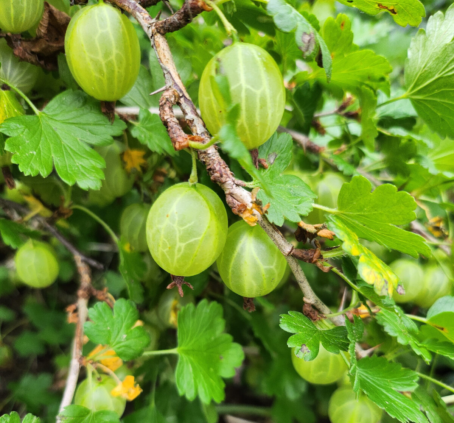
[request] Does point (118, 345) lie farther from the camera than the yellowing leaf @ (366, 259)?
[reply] yes
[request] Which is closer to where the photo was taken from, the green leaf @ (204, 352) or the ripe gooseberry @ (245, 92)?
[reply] ripe gooseberry
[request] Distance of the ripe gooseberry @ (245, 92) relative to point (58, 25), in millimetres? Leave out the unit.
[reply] 61
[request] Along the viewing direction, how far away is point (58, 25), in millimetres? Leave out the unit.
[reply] 126
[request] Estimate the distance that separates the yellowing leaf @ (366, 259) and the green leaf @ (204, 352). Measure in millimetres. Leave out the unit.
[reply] 63
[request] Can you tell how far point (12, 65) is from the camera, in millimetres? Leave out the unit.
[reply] 129
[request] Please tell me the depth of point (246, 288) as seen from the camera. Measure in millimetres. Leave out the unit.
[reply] 114
